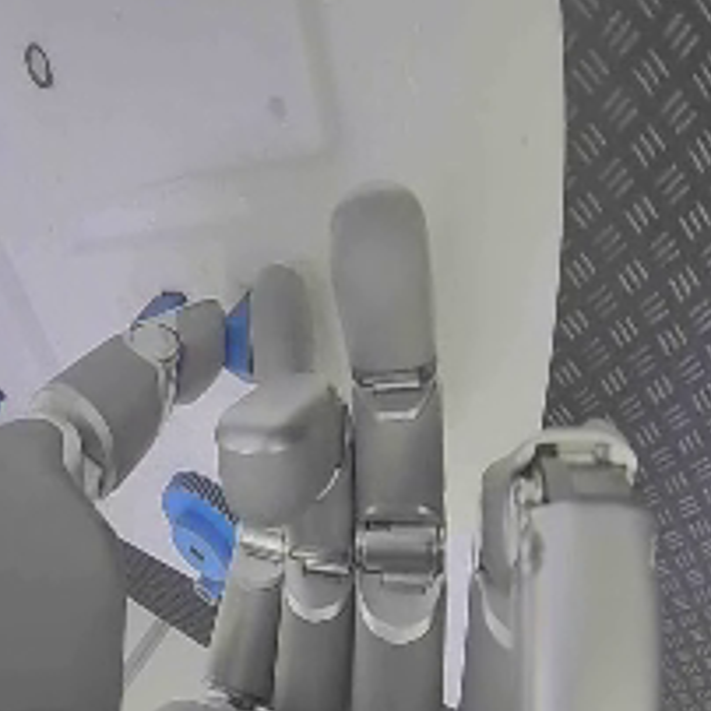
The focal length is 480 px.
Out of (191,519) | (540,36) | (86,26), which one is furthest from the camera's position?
(191,519)

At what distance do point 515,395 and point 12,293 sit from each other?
214 millimetres

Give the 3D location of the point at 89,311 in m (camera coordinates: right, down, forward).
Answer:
(-0.105, -0.017, 0.174)

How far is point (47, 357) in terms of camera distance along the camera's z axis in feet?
0.68

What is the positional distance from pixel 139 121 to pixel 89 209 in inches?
1.65

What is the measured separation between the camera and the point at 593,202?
102mm

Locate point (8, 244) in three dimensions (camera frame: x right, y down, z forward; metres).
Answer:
(-0.150, -0.045, 0.176)

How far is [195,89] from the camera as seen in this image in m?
0.11

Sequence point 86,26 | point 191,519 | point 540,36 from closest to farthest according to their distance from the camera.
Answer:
point 540,36, point 86,26, point 191,519

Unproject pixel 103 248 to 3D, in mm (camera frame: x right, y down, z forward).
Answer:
(-86, -32, 152)

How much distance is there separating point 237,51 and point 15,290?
16.1 cm

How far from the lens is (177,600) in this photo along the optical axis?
1.085 ft

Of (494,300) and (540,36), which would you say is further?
(494,300)

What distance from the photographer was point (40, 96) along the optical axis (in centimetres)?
12.6

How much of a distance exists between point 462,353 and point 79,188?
0.13 meters

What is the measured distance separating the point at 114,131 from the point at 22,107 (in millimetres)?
45

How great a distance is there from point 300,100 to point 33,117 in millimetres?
99

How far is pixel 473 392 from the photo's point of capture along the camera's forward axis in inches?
5.14

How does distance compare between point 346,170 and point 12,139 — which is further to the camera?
point 12,139

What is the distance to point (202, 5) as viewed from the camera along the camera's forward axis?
0.320ft

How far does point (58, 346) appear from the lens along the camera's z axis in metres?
0.20

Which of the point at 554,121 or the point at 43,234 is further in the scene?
the point at 43,234

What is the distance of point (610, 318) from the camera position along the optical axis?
0.368 ft
